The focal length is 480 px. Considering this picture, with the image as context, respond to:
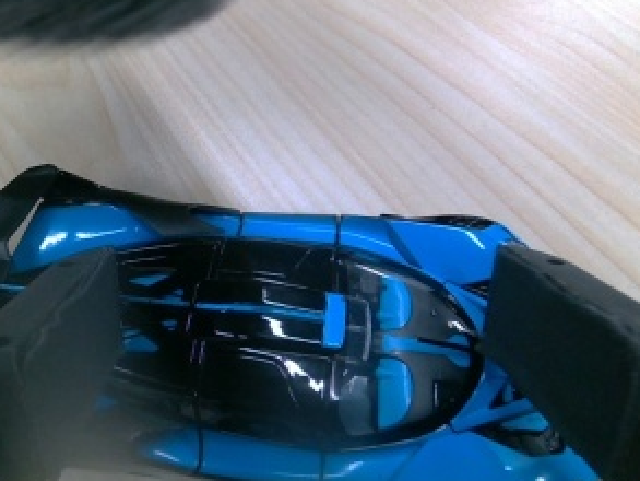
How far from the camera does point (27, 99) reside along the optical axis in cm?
17.0

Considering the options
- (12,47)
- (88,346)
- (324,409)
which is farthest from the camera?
(12,47)

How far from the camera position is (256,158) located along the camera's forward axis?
15.8 cm

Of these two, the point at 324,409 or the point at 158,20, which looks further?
the point at 158,20

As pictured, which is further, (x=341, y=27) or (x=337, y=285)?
(x=341, y=27)

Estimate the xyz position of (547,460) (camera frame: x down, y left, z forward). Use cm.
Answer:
(3.9, -4.0, 8.9)

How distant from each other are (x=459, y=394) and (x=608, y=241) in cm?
7.7

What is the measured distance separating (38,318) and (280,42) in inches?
6.09

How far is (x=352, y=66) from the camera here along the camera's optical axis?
179mm

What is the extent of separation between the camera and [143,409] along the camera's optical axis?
0.090 metres

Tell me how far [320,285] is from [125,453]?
0.051 m

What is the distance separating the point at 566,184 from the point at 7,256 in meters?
0.158

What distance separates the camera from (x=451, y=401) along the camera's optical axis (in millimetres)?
98

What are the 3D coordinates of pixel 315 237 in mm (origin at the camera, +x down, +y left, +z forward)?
(-1, 1, 113)

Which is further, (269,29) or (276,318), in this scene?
(269,29)

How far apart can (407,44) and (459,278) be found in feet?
0.361

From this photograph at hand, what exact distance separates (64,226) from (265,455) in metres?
0.071

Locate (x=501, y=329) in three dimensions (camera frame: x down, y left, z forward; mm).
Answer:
(16, -32, 89)

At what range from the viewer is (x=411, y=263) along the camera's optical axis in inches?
4.44

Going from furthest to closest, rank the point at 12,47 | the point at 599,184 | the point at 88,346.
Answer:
the point at 12,47, the point at 599,184, the point at 88,346

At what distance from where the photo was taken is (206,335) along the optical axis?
92mm

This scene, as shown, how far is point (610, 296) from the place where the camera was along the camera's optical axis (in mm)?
73

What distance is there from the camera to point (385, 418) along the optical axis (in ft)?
0.310
